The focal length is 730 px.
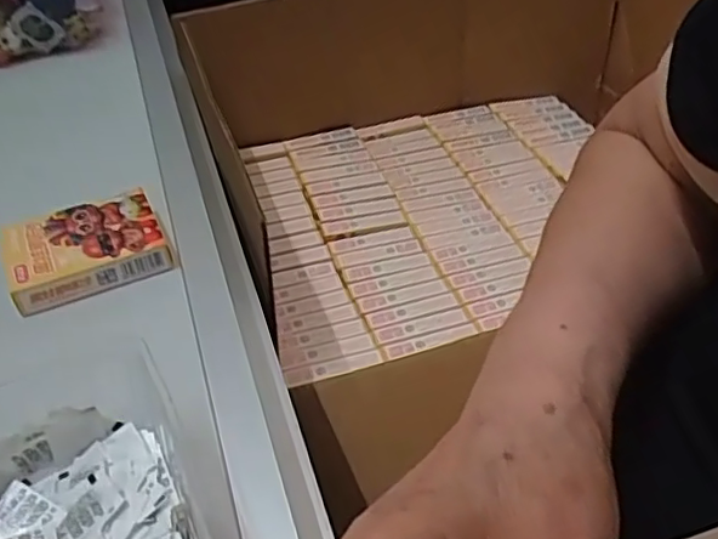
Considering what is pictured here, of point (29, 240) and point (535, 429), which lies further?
point (29, 240)

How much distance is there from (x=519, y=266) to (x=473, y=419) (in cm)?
51.4

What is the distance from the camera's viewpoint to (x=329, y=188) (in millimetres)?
785

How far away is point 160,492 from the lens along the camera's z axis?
0.319 m

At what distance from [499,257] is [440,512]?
554 mm

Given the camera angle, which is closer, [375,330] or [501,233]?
[375,330]

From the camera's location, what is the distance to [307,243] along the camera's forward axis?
0.732 metres

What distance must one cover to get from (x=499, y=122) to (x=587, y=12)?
16.3 cm

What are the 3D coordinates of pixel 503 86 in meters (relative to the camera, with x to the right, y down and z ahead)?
(0.182, -0.229, 0.909)

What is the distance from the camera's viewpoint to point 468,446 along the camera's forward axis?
20.3cm

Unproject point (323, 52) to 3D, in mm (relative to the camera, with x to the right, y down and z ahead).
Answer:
(-45, -271, 912)

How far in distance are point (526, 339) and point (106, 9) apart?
608 mm

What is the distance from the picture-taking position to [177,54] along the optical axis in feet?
2.242

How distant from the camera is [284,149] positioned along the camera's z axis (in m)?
0.831

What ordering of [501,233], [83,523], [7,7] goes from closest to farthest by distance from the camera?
[83,523] → [7,7] → [501,233]

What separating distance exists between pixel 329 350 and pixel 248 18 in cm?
36.0

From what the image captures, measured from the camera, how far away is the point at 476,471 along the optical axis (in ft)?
0.639

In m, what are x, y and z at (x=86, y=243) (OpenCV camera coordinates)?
(-0.162, -0.016, 0.436)

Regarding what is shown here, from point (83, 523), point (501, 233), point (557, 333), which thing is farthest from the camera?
point (501, 233)

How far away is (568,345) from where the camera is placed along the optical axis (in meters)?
0.236

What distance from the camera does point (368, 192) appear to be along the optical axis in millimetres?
788

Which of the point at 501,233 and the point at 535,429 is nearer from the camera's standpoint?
the point at 535,429

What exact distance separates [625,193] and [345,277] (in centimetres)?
39.5
